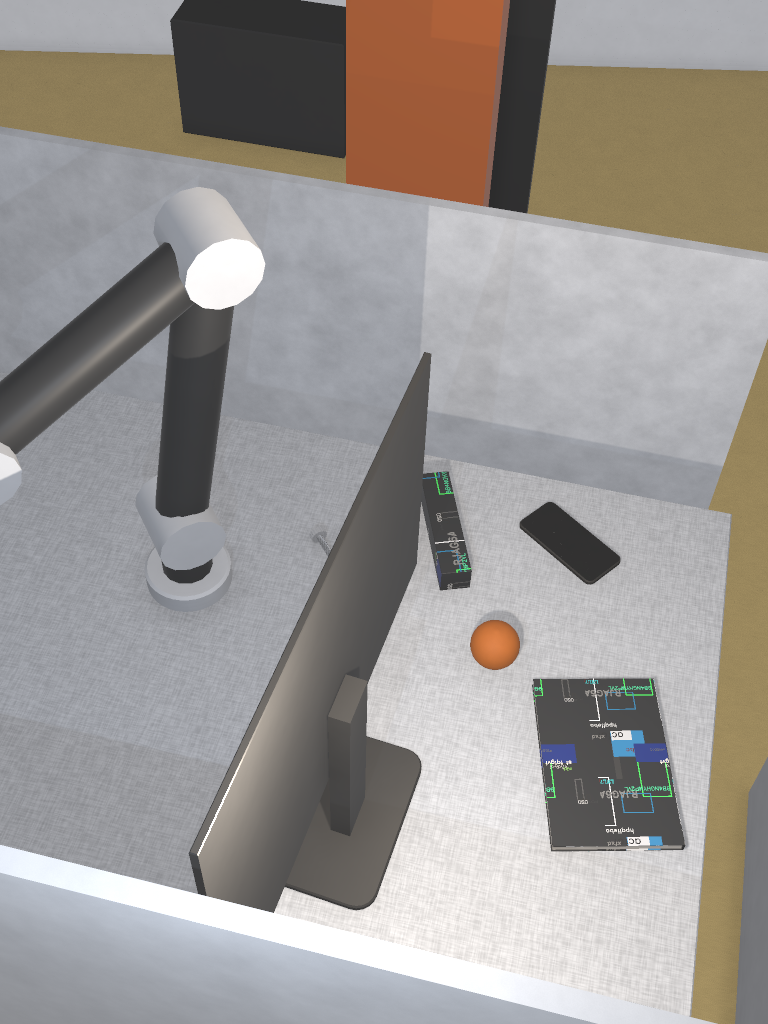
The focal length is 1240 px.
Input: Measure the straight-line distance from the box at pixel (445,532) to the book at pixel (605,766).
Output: The distance is about 0.41 metres.
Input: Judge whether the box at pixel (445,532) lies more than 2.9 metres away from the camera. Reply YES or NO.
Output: NO.
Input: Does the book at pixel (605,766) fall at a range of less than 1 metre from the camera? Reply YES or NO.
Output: NO.
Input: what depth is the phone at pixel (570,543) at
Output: I'd say 1.80 metres.
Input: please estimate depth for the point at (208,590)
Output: The depth is 1.70 metres.
